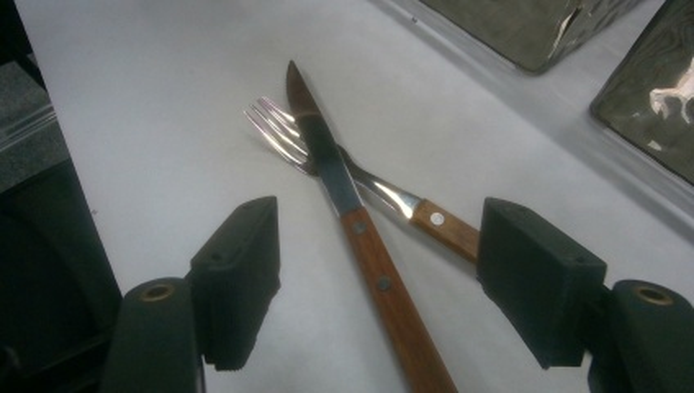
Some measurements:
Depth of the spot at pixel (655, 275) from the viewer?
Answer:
14.8 cm
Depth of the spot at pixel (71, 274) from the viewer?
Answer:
22.8 cm
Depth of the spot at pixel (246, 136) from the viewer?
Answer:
20.5 cm
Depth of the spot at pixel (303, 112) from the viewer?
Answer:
19.7 cm
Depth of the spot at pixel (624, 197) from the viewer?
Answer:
16.5 cm
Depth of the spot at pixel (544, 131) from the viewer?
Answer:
18.6 cm
